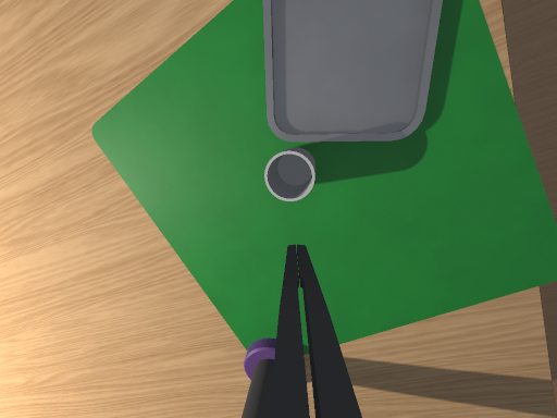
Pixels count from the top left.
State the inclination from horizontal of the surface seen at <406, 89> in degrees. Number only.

0

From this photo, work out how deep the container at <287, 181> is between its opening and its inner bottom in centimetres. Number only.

5.5

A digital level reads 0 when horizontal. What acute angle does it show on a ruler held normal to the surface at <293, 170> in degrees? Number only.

90

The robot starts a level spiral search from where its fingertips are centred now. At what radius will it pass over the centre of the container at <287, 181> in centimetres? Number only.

2.6

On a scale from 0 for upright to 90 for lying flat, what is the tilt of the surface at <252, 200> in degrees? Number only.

90

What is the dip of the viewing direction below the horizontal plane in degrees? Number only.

69

